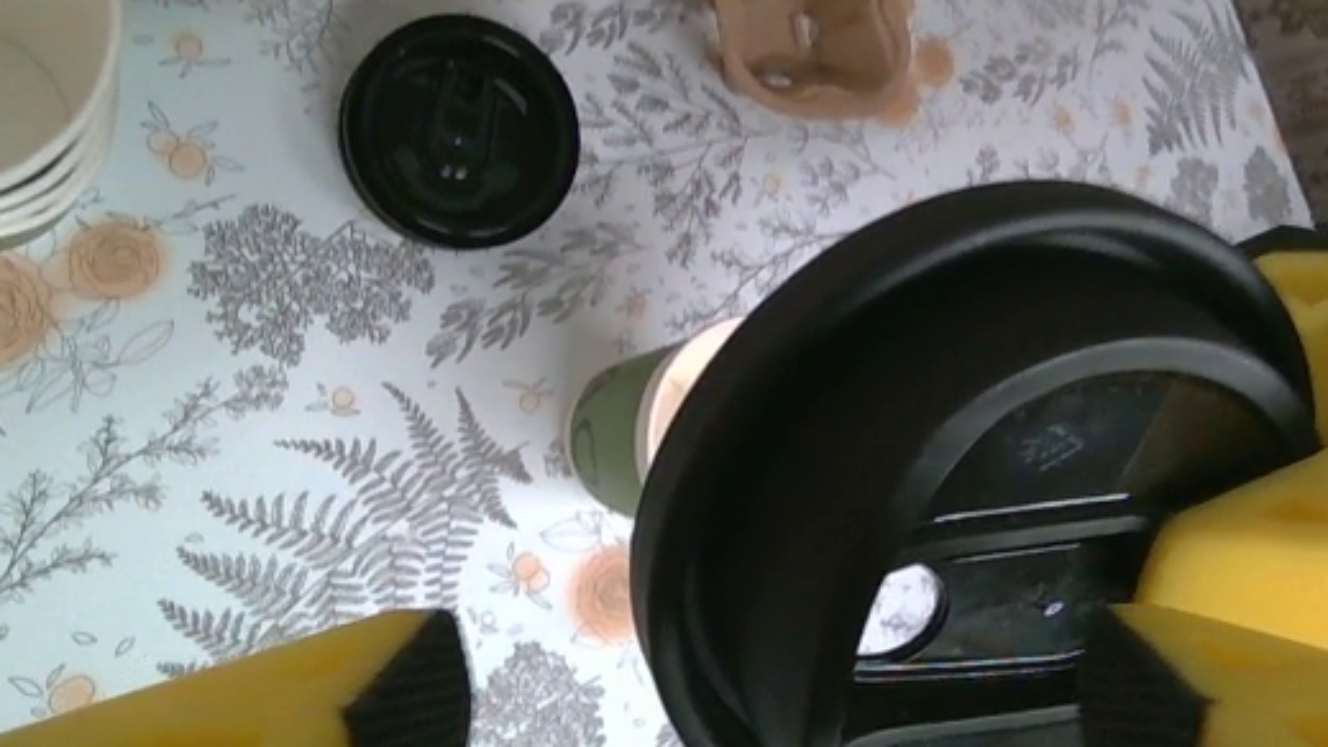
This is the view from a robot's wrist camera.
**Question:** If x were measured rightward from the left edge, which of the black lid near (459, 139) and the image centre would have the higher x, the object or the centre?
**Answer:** The centre.

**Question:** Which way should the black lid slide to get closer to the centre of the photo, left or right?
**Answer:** Right.

